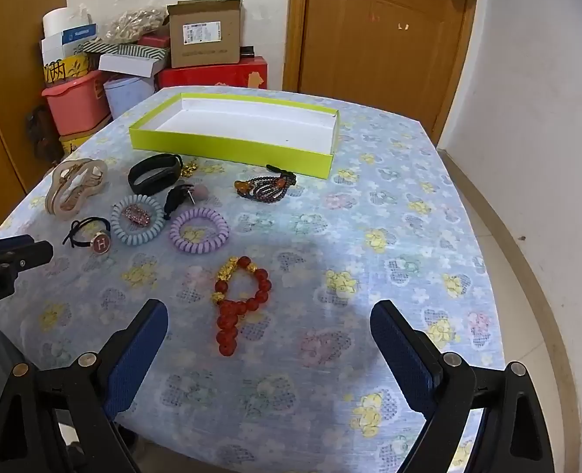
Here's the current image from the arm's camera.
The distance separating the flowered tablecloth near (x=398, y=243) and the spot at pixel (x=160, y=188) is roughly 25.4 cm.
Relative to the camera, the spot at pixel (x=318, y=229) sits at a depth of 24.9 cm.
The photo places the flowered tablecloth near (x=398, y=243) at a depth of 24.8 cm.
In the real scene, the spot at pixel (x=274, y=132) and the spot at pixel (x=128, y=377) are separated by 36.8 cm, point to point.
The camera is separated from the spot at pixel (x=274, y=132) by 37.2 cm.
